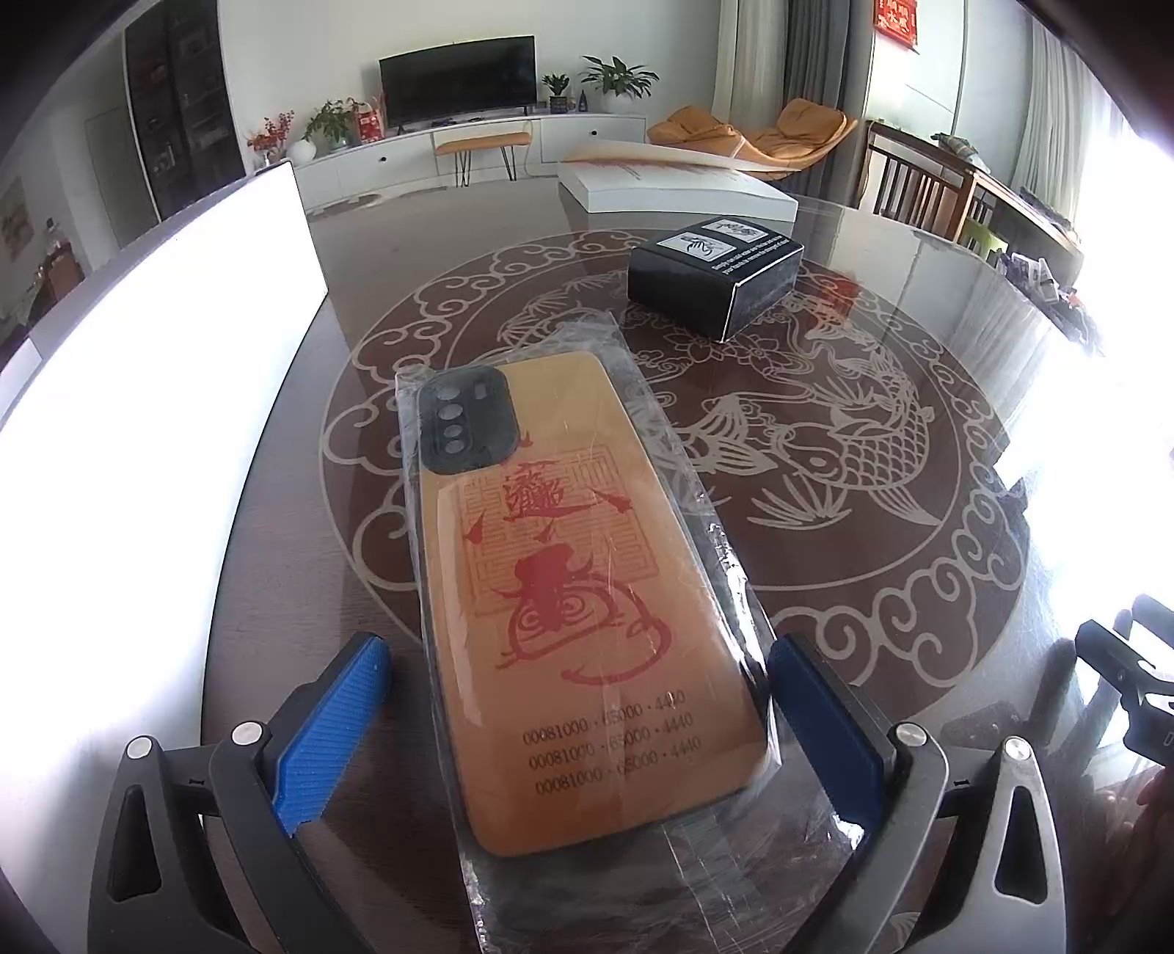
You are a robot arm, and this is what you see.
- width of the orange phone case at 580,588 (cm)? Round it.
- approx. 7 cm
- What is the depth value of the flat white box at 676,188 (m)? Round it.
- approx. 0.30 m
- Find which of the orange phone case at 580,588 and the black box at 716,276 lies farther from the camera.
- the black box
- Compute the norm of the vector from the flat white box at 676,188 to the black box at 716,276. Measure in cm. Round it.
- approx. 21 cm
